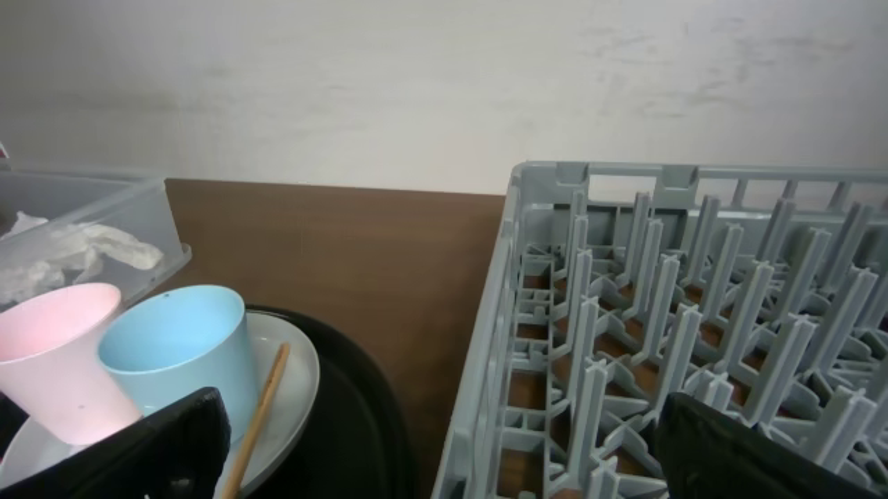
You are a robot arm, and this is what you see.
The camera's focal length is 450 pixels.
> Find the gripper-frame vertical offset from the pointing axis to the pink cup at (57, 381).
Down: 3.9 inches.
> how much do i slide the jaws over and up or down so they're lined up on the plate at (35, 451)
Left: 9.7 inches, down: 6.1 inches.
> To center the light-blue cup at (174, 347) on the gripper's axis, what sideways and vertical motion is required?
Left: 6.6 inches, down: 4.0 inches.
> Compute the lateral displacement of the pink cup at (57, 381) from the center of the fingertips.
Left: 8.4 inches.
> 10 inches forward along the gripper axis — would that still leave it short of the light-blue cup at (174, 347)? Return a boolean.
False
